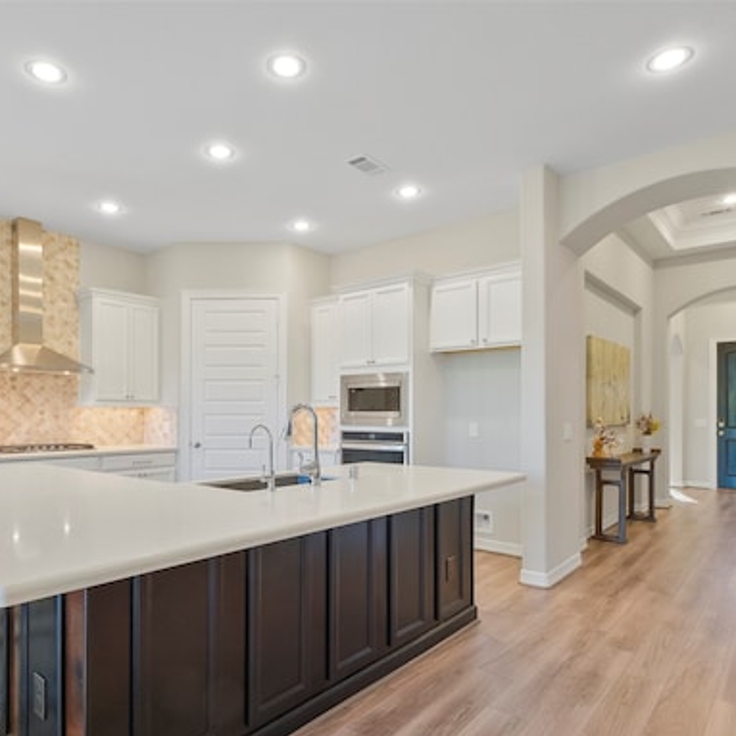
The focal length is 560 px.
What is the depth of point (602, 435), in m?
5.799
